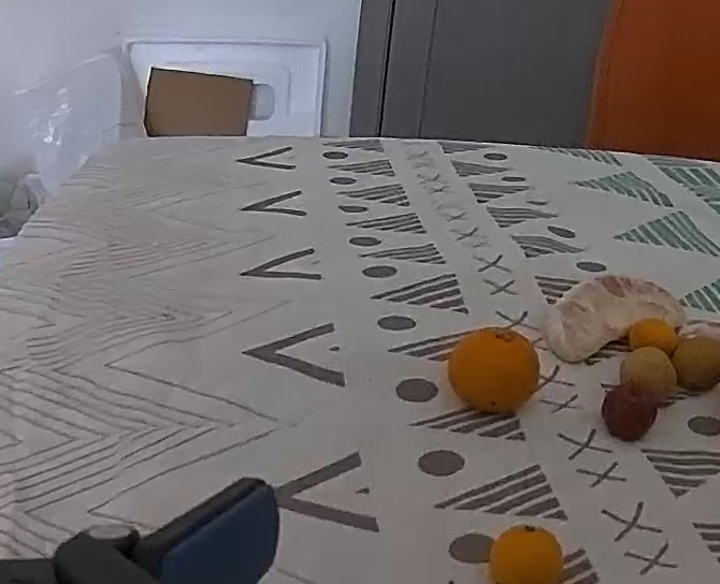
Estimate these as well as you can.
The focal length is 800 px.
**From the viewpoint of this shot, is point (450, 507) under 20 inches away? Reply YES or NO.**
YES.

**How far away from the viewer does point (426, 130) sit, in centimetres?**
Approx. 186.1 centimetres.

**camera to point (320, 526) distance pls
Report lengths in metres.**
Approx. 0.277 metres.

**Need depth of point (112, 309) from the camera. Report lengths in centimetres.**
Approx. 38.9 centimetres.

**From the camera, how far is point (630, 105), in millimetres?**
Approx. 810 millimetres.

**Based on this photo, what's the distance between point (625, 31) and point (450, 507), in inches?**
Approx. 27.1 inches.

